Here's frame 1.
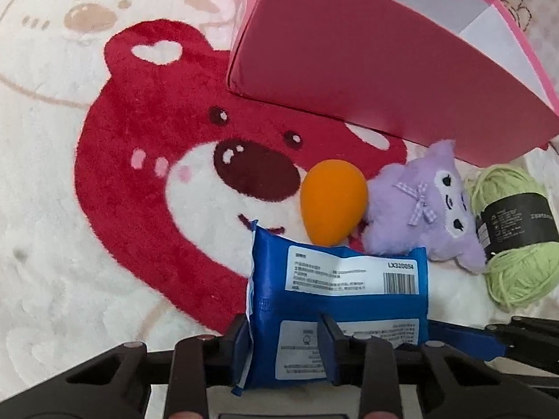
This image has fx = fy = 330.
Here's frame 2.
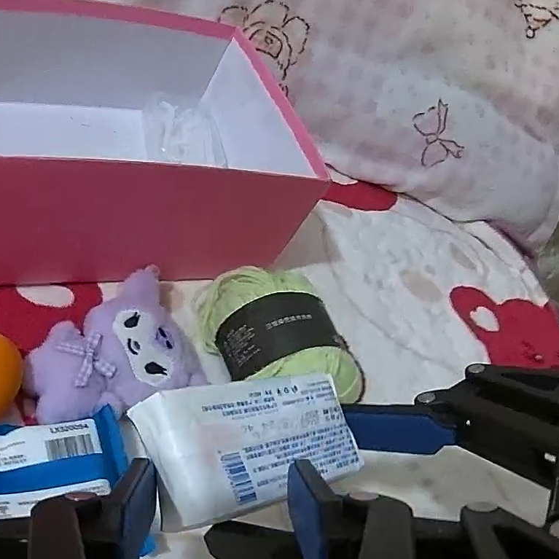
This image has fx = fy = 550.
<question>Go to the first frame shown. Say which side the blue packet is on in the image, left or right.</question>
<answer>Right</answer>
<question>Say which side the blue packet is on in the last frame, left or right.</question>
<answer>Left</answer>
